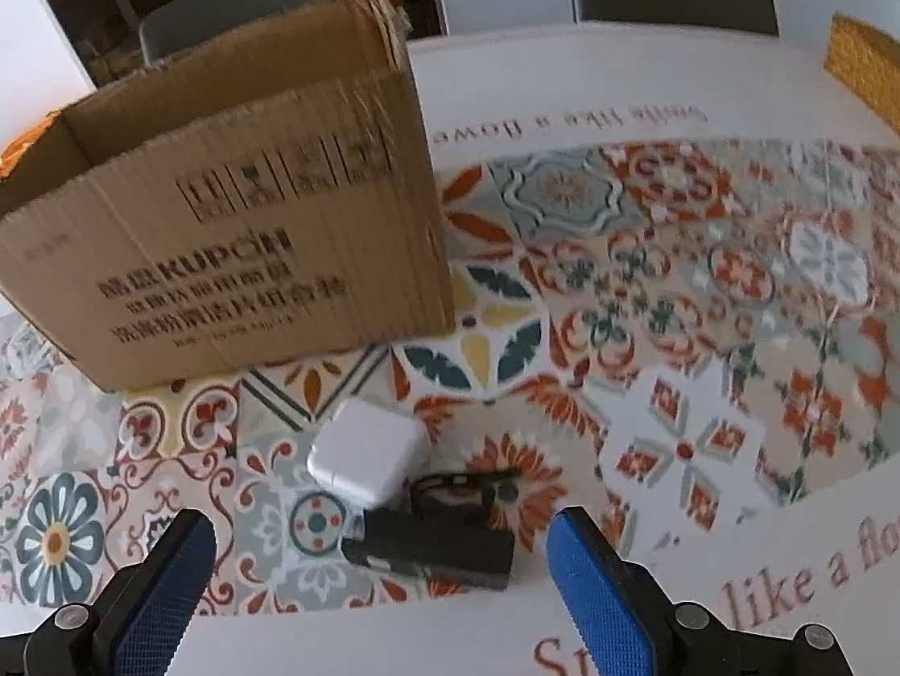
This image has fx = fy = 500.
<question>Measured side to side, is the white charger larger than 81 millimeters? True or false?</question>
<answer>False</answer>
<question>Which is the closer of the two, the white charger or the cardboard box at (237,205)? Reply in plain English.</question>
<answer>The white charger and the cardboard box at (237,205) differ in depth, and the closer of them is the cardboard box.</answer>
